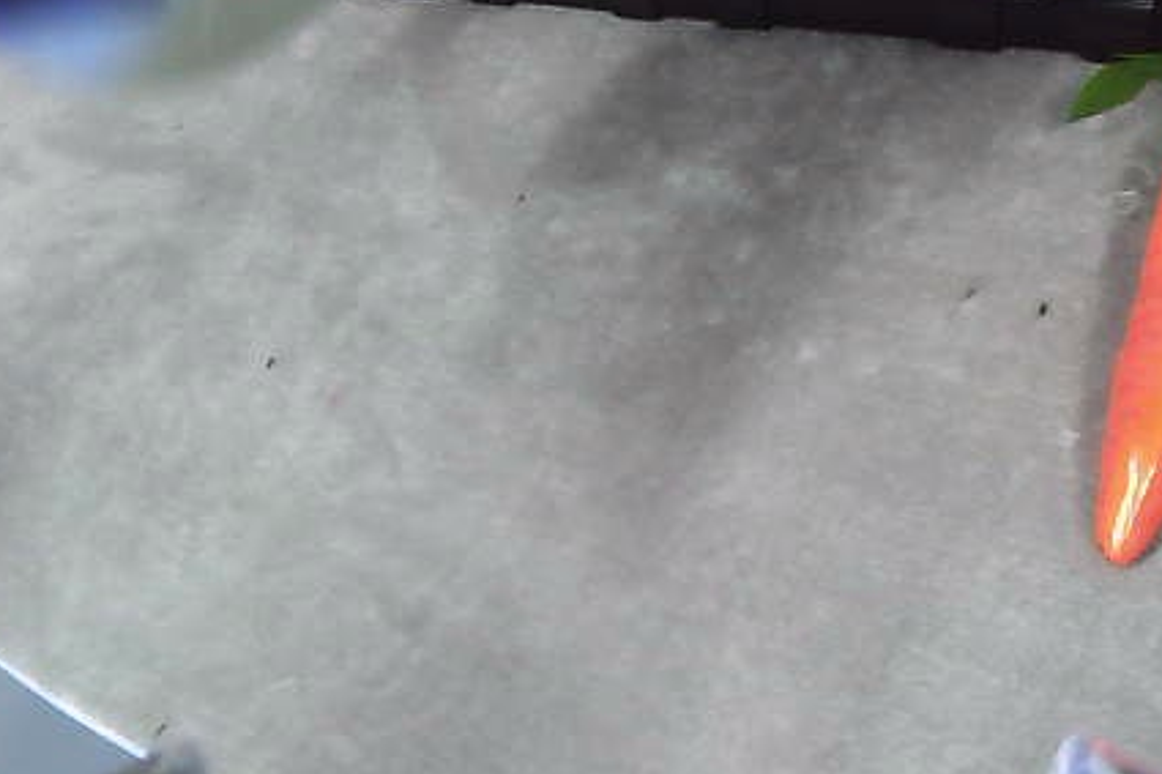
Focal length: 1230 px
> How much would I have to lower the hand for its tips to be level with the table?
20.9 cm.
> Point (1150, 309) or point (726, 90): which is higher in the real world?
Point (1150, 309).
